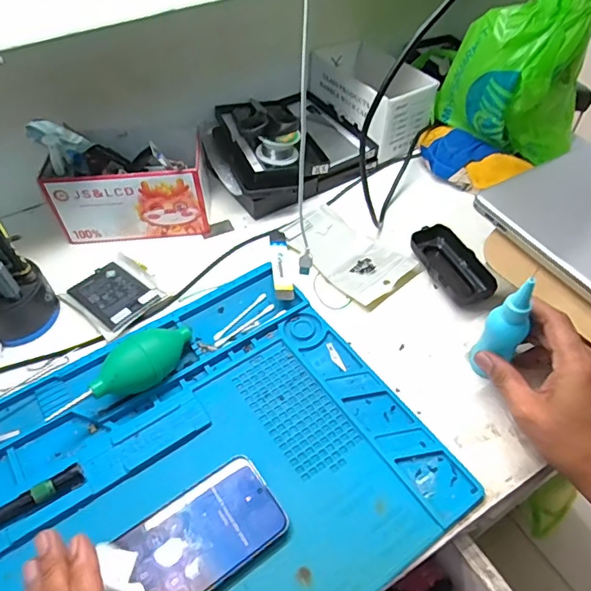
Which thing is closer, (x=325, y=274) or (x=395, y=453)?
(x=395, y=453)

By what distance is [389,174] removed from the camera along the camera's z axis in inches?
26.98

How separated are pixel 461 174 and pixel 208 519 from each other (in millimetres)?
525

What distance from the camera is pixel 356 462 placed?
0.42 metres

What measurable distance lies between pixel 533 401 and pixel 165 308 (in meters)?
0.37

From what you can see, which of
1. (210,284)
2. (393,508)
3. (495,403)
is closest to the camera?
(393,508)

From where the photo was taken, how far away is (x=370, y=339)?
50.3cm

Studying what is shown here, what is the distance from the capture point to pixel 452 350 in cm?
49.7

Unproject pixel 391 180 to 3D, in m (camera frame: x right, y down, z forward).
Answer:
(0.132, -0.157, 0.669)

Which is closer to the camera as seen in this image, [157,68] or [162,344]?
[162,344]

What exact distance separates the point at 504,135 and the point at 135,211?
49.2 centimetres

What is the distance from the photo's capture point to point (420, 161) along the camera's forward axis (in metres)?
0.69

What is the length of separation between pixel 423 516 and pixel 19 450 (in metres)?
0.35

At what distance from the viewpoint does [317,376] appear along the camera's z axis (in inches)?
18.62

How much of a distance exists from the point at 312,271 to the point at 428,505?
272 millimetres

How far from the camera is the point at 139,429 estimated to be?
1.442ft

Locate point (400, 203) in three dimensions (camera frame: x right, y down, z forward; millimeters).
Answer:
(138, -121, 640)

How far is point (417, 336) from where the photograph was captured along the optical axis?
0.51 metres

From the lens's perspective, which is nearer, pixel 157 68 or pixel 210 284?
pixel 210 284

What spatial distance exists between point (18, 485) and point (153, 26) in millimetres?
529

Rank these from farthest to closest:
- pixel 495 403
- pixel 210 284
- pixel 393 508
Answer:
pixel 210 284 → pixel 495 403 → pixel 393 508

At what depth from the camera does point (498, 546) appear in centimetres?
107.9

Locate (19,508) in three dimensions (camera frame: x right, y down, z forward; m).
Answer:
(-0.220, 0.170, 0.388)
